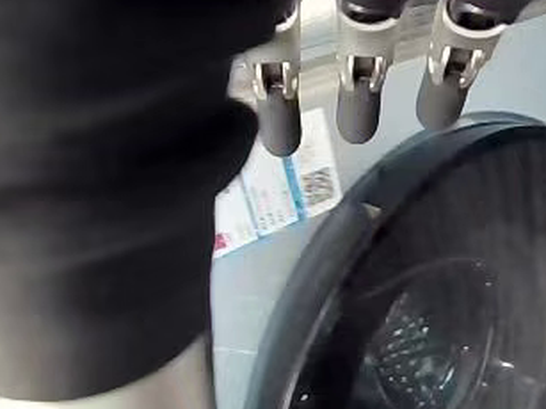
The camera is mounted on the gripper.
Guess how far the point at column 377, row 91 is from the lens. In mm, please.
roughly 171 millimeters
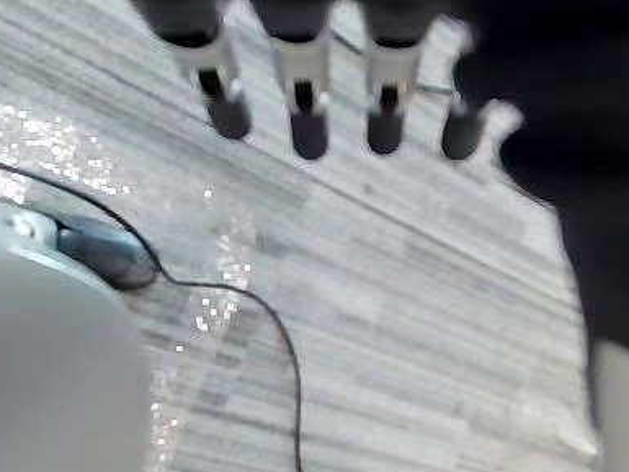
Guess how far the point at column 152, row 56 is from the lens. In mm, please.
roughly 589 millimeters
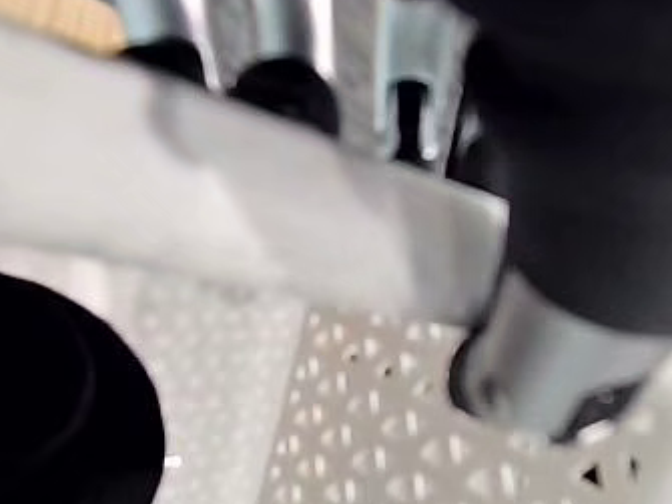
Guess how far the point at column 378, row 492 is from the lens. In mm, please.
roughly 192 millimeters
